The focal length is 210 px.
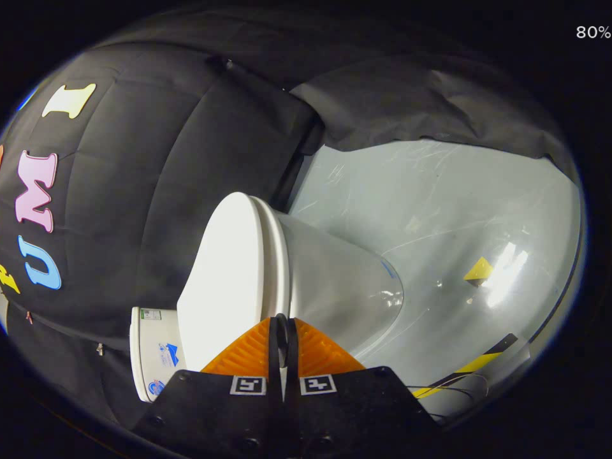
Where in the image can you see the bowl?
(342, 287)

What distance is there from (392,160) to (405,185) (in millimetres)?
114

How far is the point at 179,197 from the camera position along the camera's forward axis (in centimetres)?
68.7

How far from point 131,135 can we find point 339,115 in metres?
0.796

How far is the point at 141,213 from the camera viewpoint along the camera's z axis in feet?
2.006

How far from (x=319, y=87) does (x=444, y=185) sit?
598mm

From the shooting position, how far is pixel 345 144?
0.762m

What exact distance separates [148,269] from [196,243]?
28.9 cm

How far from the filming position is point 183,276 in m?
0.861

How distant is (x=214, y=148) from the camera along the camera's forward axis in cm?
67.9

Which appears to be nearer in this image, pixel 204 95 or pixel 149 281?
pixel 204 95

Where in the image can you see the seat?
(278, 255)

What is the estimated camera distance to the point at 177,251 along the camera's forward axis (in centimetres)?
78.5

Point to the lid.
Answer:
[227, 267]

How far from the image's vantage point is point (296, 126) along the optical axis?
839 mm

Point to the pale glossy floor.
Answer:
(444, 204)

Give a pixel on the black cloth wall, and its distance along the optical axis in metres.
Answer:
[138, 210], 0.595 metres

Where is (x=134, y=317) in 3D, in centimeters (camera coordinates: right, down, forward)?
(-48.0, 29.0, 37.4)

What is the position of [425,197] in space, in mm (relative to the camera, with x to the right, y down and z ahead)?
(317, -95, 468)

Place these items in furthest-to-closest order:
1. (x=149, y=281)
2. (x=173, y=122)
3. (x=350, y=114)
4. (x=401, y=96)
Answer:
(x=149, y=281) > (x=350, y=114) > (x=173, y=122) > (x=401, y=96)

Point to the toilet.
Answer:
(316, 280)

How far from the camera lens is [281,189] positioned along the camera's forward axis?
0.968 meters

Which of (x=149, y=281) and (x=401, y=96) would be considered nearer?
(x=401, y=96)
